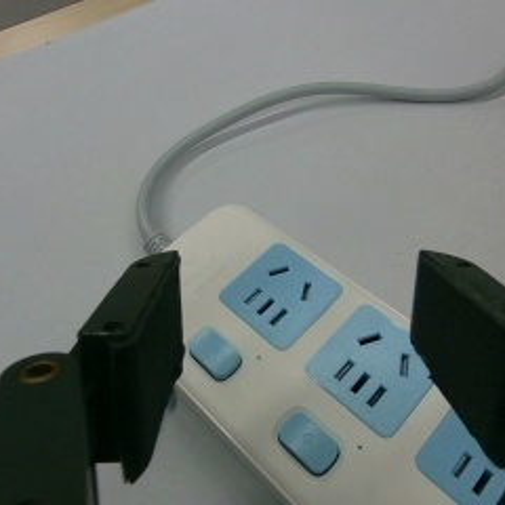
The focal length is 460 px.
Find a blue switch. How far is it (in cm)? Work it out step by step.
Pixel: (301, 436)
Edge pixels: (288, 421), (331, 464)
Size in the image = √((331 − 288)² + (464 − 421)²) = 61 px
Actual size ≈ 1.7 cm
Depth = focal length × actual size / size in the image = 460 × 1.7 / 61 = 12.8 cm
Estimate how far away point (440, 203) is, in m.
0.225
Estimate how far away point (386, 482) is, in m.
0.129
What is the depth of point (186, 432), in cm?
17.1
